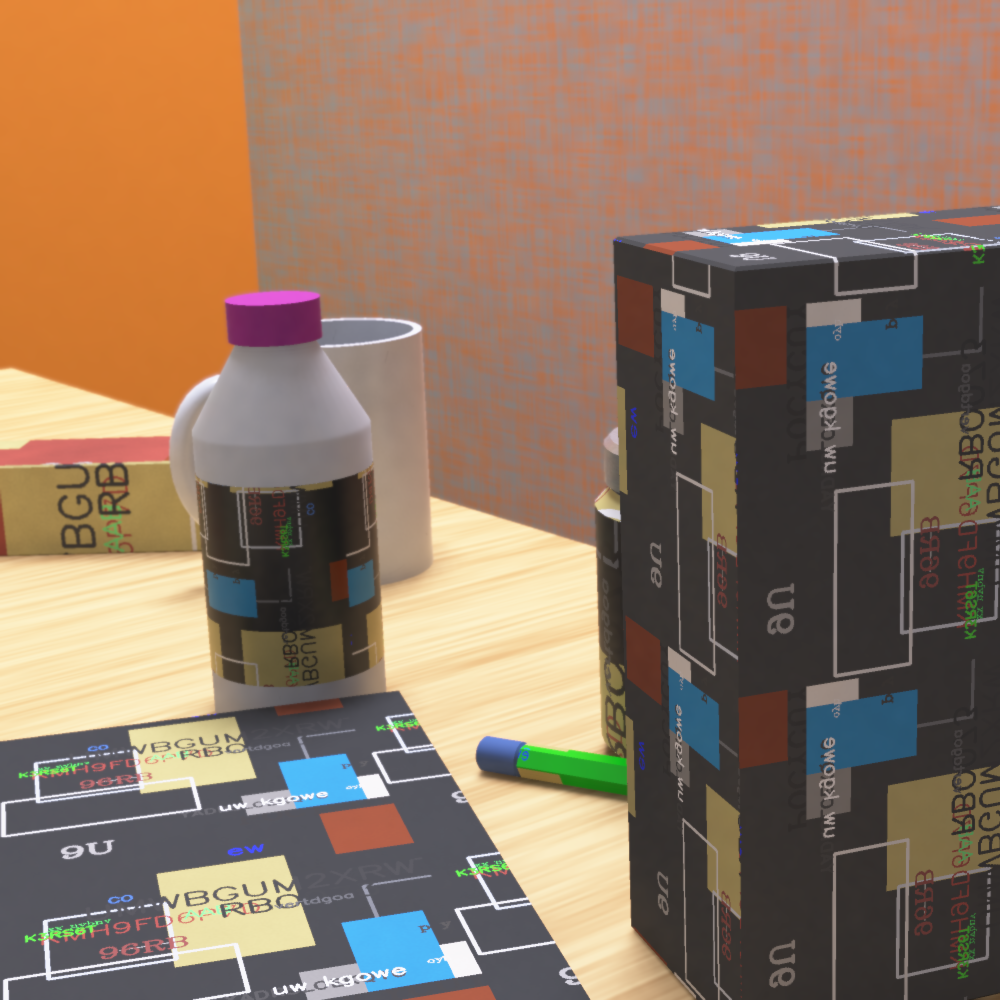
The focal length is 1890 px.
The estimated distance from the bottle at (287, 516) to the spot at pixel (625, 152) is fifty-one centimetres.
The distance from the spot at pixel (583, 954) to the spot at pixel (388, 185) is eighty-five centimetres.
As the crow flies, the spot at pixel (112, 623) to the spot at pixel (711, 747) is thirty-seven centimetres.
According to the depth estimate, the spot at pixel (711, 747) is forty centimetres from the camera.
